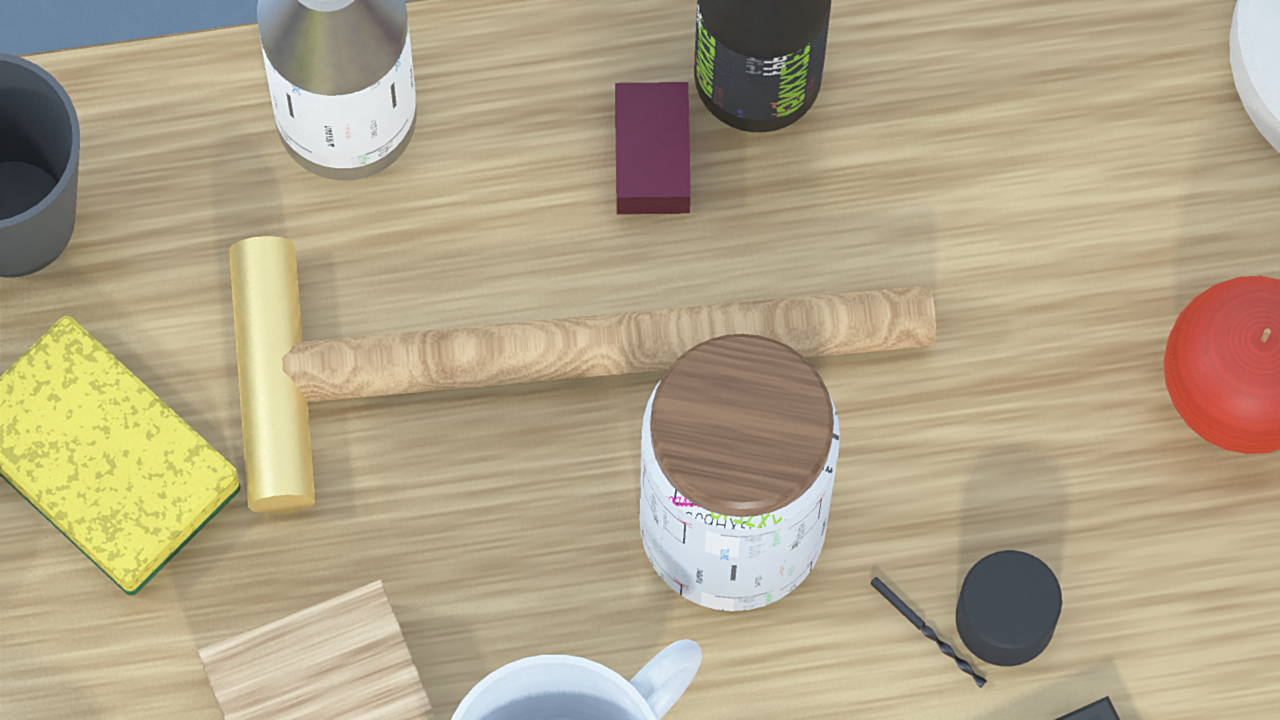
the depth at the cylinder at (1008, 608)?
1.92 m
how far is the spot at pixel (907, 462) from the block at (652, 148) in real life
0.17 m
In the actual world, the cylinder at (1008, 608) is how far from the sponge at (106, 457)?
0.37 m
